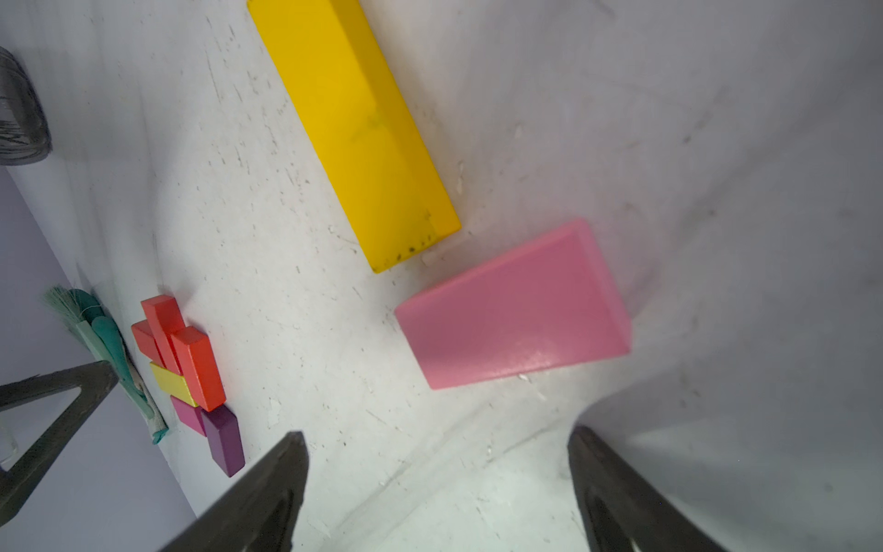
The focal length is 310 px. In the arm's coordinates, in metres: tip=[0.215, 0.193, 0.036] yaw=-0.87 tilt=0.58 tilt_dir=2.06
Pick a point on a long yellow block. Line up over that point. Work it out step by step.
Long yellow block: at (358, 128)
Where the gripper would land: (474, 396)
Gap right in the image ≈ -0.031 m
Gap up in the image ≈ 0.085 m
Image right, in the arm's axes = (cos(yaw), sin(yaw)) = (cos(-0.87), sin(-0.87)) = (0.645, -0.764)
Image up, in the arm's axes = (-sin(yaw), cos(yaw)) = (0.764, 0.645)
Move = gap right × image right + gap up × image up = -0.031 × (0.645, -0.764) + 0.085 × (0.764, 0.645) = (0.045, 0.079) m
Goal = tip + move = (0.215, 0.193) + (0.045, 0.079) = (0.260, 0.272) m
Length of the move = √(0.045² + 0.079²) = 0.091 m
Lined up already (within 0.02 m)? 0.091 ≥ 0.02, so no
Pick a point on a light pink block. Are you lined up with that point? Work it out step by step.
Light pink block: at (513, 310)
Where the gripper would land: (474, 396)
Gap right in the image ≈ 0.017 m
Gap up in the image ≈ 0.043 m
Image right, in the arm's axes = (cos(yaw), sin(yaw)) = (cos(-0.87), sin(-0.87)) = (0.645, -0.764)
Image up, in the arm's axes = (-sin(yaw), cos(yaw)) = (0.764, 0.645)
Move = gap right × image right + gap up × image up = 0.017 × (0.645, -0.764) + 0.043 × (0.764, 0.645) = (0.044, 0.015) m
Goal = tip + move = (0.215, 0.193) + (0.044, 0.015) = (0.259, 0.208) m
Length of the move = √(0.044² + 0.015²) = 0.046 m
Lined up (within 0.02 m)? 0.046 ≥ 0.02, so no
